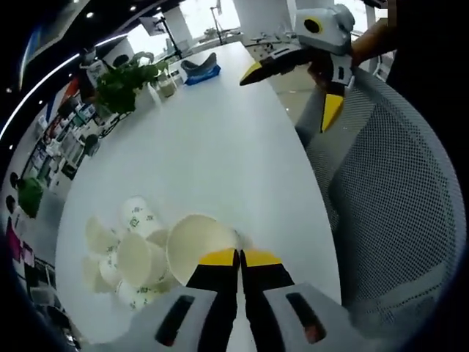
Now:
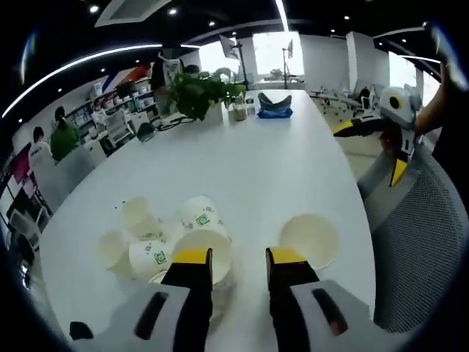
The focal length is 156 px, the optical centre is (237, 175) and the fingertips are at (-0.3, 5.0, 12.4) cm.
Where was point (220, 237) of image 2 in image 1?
[138, 238]
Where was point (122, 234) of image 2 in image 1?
[89, 257]
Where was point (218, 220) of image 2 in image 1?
[147, 216]
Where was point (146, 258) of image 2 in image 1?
[111, 271]
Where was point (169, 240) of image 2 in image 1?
[117, 250]
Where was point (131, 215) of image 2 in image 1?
[90, 237]
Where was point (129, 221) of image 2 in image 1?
[91, 244]
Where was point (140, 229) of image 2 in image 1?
[101, 246]
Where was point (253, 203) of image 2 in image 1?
[182, 184]
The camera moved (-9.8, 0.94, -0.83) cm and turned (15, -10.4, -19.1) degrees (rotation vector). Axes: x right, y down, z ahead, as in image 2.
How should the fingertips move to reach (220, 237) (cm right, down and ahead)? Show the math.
Match in image 1: (138, 238)
Lens distortion: too large to triangulate
Estimated depth ≈ 16.0 cm
Right of the camera ≈ -1.9 cm
Down from the camera ≈ 6.8 cm
Offset = (right, down, depth) - fingertips = (-1.9, 6.8, 16.0) - (-0.3, 5.0, 12.4) = (-1.6, 1.8, 3.6) cm
Would the fingertips close on that exact spot? no
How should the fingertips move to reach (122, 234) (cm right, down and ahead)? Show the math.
Match in image 1: (89, 257)
Lens distortion: too large to triangulate
Estimated depth ≈ 17.6 cm
Right of the camera ≈ -17.5 cm
Down from the camera ≈ 8.9 cm
Offset = (right, down, depth) - fingertips = (-17.5, 8.9, 17.6) - (-0.3, 5.0, 12.4) = (-17.2, 3.9, 5.2) cm
Would the fingertips close on that exact spot? no
